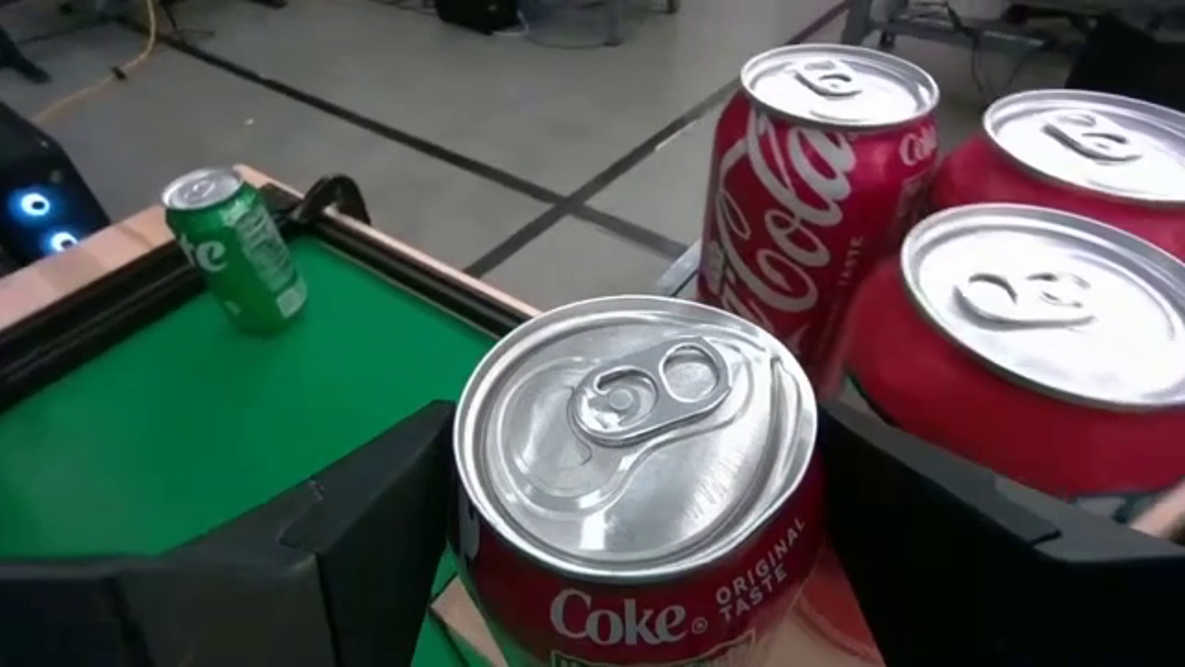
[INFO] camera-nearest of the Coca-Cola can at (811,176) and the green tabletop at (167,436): the Coca-Cola can
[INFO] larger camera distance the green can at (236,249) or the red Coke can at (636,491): the green can
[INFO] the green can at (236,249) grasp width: 6 centimeters
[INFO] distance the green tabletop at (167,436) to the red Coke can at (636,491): 46 centimeters
